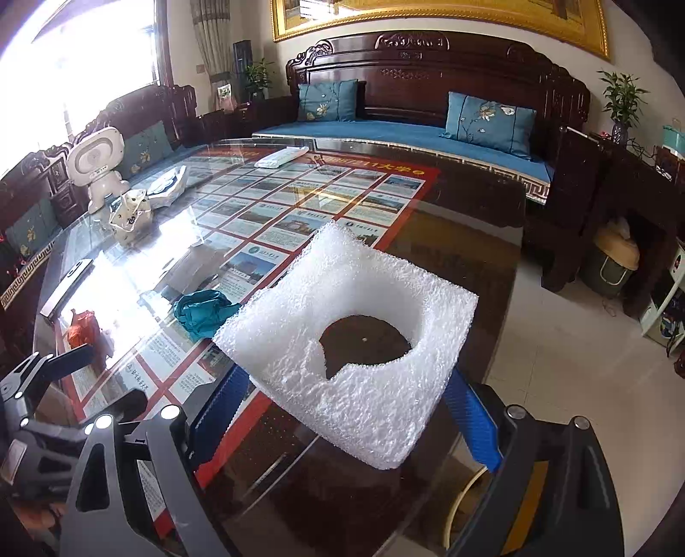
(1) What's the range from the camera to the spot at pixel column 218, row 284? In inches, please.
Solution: About 10.9 in from the camera.
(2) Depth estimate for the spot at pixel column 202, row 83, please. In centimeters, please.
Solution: 158.2 cm, roughly.
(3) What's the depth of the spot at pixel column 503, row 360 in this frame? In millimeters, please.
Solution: It's about 709 mm away.
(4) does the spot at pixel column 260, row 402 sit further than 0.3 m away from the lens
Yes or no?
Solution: no
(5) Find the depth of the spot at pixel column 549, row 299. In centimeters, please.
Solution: 86.1 cm.
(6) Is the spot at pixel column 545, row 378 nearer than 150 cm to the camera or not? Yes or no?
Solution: yes
